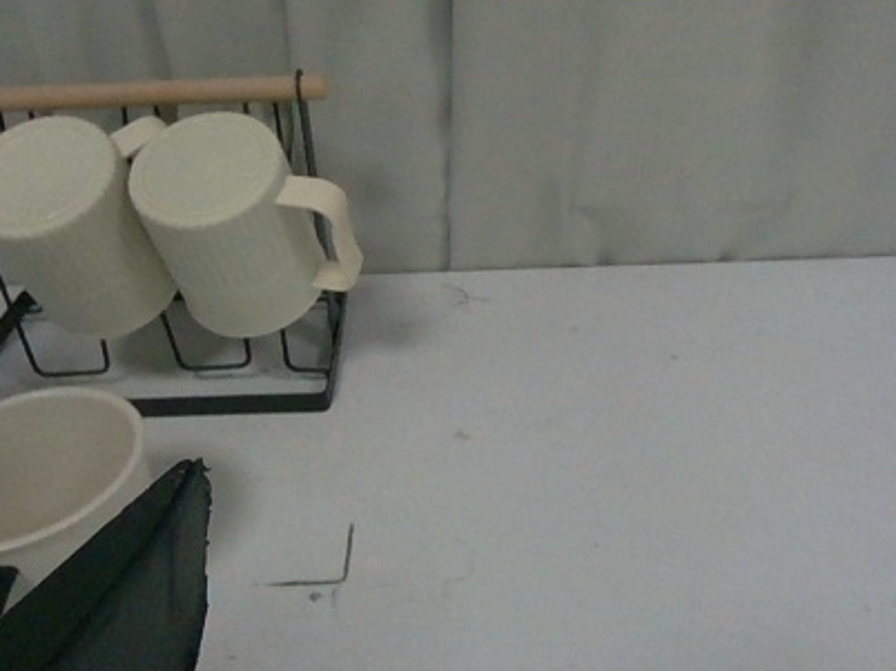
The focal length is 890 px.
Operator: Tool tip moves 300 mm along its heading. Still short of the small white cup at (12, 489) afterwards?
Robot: No
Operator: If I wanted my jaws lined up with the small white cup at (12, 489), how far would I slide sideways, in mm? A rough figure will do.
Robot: Left 210 mm
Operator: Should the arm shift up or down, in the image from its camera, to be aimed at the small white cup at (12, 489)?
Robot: Down
